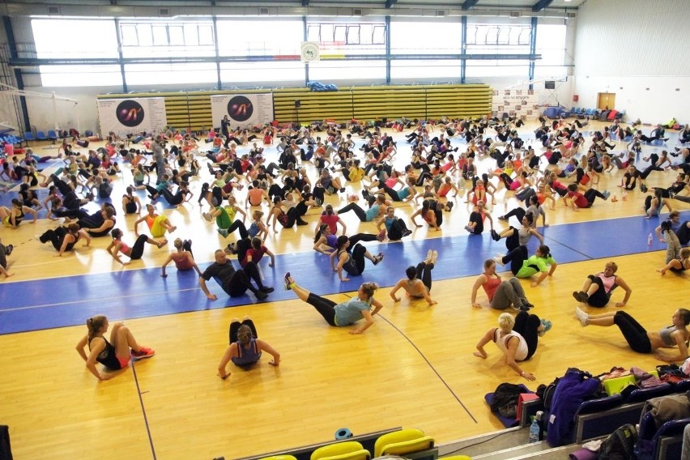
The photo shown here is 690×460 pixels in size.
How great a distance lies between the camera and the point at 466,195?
60.6 ft

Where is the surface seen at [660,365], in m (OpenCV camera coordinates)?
(4.43, 1.90, 7.59)

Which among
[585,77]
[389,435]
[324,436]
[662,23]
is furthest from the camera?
[585,77]

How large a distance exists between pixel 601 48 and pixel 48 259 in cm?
4246

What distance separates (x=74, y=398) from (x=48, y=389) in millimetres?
492

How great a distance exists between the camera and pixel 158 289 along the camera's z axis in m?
11.2

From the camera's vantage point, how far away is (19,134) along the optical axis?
1363 inches

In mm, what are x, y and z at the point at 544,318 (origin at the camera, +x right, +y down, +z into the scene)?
(3511, 1560, 9508)

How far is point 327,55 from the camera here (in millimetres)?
39250

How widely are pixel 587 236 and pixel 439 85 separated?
30.2 m

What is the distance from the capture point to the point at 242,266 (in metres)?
12.0

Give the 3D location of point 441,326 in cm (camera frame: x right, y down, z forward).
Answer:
(166, 166, 929)

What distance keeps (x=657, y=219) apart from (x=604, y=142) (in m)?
9.65

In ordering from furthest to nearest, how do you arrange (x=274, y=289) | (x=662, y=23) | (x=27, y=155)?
(x=662, y=23) → (x=27, y=155) → (x=274, y=289)

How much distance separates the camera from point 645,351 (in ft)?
27.0

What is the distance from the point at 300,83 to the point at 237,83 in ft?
15.2

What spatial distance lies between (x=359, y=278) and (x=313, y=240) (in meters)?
2.98

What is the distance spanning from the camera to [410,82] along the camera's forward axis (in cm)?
4288

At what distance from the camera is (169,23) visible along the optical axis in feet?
120

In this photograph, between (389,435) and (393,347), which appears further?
(393,347)

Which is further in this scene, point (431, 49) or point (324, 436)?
point (431, 49)

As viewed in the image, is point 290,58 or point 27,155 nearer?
point 27,155

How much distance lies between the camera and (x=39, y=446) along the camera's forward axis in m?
6.48
